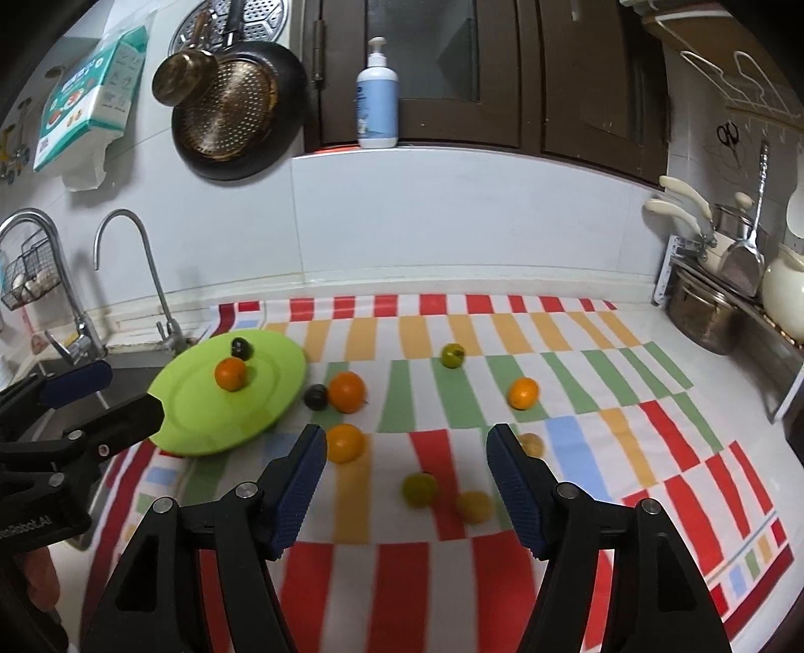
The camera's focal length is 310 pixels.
- Moving a pointer leftward across the image, is the tap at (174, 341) reached after the large orange at (347, 389)?
A) yes B) no
- A) yes
- Suppose the tap and the large orange at (347, 389) trade spots. Would the tap then be the one farther left in the image?
A) no B) yes
- A) no
- With the least rotation, the arm should get the plate at (207, 420) off the edge of the image. Should the camera yaw right or left?
A) right B) left
- A) right
